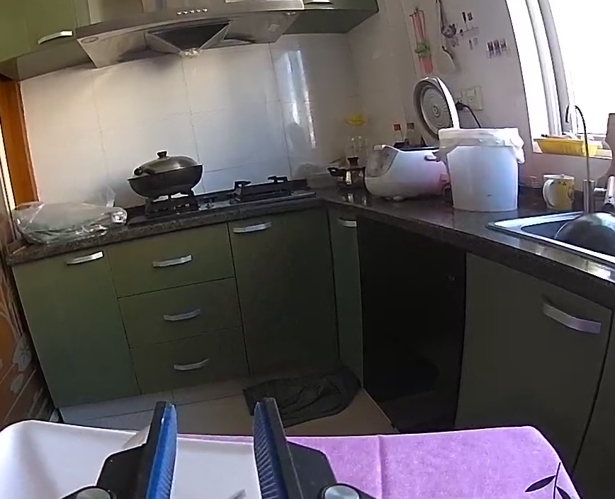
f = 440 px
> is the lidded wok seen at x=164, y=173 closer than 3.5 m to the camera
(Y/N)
Y.
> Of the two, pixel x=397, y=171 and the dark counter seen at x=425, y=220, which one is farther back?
Looking at pixel x=397, y=171 and the dark counter seen at x=425, y=220, the one further back is pixel x=397, y=171.
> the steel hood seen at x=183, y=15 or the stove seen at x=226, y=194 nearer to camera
In the depth comparison of the steel hood seen at x=183, y=15 and the stove seen at x=226, y=194, the closer one is the steel hood.
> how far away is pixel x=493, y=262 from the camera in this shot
From where the picture was taken, pixel x=493, y=262 is about 0.81 m away.
